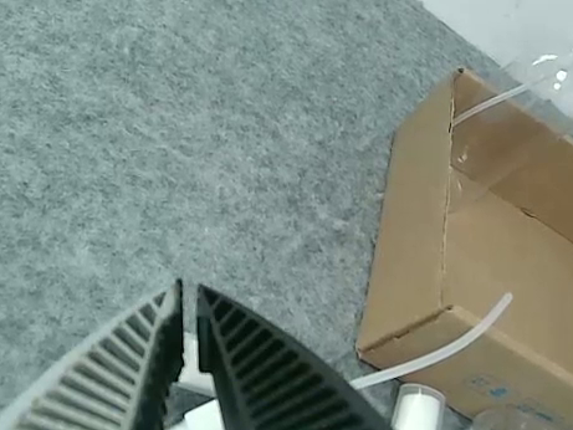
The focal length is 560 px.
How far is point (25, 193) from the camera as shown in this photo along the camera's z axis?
236 mm

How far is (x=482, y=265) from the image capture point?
378 mm

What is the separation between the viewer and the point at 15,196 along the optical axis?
233 mm

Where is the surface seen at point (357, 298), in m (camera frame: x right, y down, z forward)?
(0.037, 0.044, 0.302)

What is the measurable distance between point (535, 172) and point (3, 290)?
1.115ft

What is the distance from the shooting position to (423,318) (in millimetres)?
240

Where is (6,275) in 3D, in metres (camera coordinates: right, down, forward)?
(-0.110, 0.024, 0.216)

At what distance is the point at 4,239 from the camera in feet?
0.732

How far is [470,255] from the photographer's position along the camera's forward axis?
37.8 centimetres

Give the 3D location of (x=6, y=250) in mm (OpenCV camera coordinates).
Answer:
(-113, 14, 222)

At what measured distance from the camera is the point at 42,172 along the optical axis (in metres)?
0.243

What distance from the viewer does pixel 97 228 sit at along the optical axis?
24.5cm

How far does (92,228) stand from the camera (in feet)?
0.802
